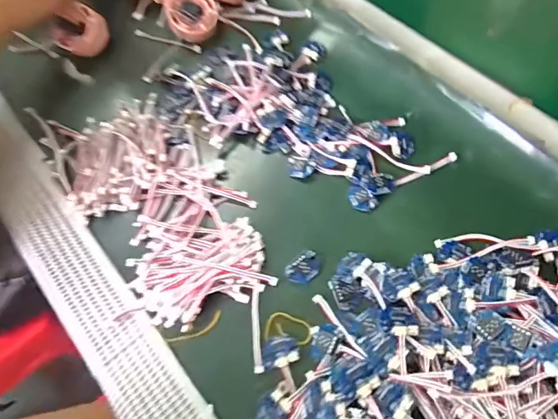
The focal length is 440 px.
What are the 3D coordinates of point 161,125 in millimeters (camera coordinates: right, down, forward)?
(-122, -88, 460)

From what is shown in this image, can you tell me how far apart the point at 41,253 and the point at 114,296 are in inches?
3.41

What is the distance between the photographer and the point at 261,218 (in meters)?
0.406

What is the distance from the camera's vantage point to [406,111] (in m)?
0.426

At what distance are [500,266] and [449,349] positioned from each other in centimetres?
8.3

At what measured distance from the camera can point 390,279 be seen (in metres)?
0.345

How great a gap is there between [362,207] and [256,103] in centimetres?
15.1

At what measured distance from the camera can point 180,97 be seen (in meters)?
0.469

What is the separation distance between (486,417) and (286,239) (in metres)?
0.203

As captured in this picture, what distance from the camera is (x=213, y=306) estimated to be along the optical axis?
375 millimetres

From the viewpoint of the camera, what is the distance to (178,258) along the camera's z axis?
0.387 meters

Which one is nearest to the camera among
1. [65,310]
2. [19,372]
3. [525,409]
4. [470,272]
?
[525,409]

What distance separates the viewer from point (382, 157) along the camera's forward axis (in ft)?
1.334

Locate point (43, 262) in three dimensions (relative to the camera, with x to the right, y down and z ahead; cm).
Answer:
(-21.0, 4.6, 40.9)

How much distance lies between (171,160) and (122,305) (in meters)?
0.141

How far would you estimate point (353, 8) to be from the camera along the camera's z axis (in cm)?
49.0

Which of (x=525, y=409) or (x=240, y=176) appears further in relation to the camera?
(x=240, y=176)

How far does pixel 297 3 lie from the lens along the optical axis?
20.13 inches

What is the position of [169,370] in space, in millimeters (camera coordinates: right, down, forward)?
(-85, 125, 357)

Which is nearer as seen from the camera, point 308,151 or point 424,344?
point 424,344

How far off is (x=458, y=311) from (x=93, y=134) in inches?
15.10

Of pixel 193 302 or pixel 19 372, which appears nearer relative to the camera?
pixel 193 302

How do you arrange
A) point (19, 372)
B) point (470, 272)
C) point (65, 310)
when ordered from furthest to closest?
point (19, 372), point (65, 310), point (470, 272)
